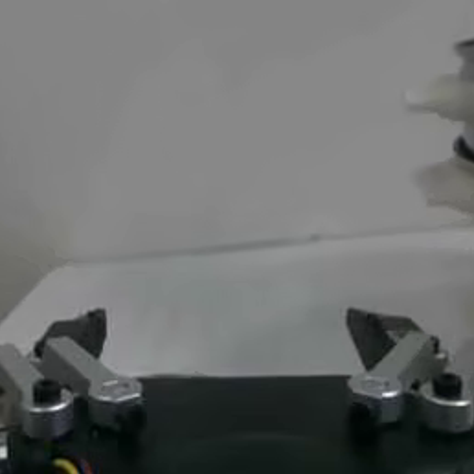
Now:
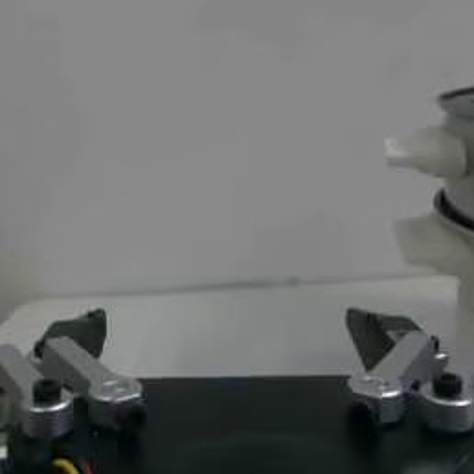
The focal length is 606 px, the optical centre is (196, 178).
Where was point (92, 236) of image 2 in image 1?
[118, 200]
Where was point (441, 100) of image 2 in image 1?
[460, 47]
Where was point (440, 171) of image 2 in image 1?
[459, 115]
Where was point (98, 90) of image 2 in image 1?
[118, 58]
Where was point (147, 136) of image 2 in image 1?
[168, 101]
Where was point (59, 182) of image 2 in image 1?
[84, 149]
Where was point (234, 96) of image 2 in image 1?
[251, 58]
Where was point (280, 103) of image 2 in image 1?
[297, 63]
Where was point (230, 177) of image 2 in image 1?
[250, 138]
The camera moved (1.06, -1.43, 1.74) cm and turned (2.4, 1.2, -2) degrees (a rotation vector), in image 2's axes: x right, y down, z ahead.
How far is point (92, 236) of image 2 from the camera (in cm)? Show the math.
Match in image 1: (118, 200)
Lens distortion: small
Corrected for the turn = (118, 200) rotated by (-2.4, -1.2, 2) degrees = (104, 223)
Parallax in y = 223 − 236 = -13 px
Pixels from centre = 223 − 178 = 45 px
Depth = (focal length × move down − pixels from centre × move ahead) ÷ parallax = (606 × (-1.43) − 45 × 1.74) ÷ (-13) = (-866.58 − 78.3) ÷ (-13) = -944.88 ÷ (-13) = 72.7 cm
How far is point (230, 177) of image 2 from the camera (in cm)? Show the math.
Match in image 1: (250, 138)
Lens distortion: small
Corrected for the turn = (250, 138) rotated by (-2.4, -1.2, 2) degrees = (238, 165)
Parallax in y = 165 − 177 = -12 px
Pixels from centre = 165 − 178 = -13 px
Depth = (focal length × move down − pixels from centre × move ahead) ÷ parallax = (606 × (-1.43) − (-13) × 1.74) ÷ (-12) = (-866.58 − (-22.62)) ÷ (-12) = -843.96 ÷ (-12) = 70.3 cm
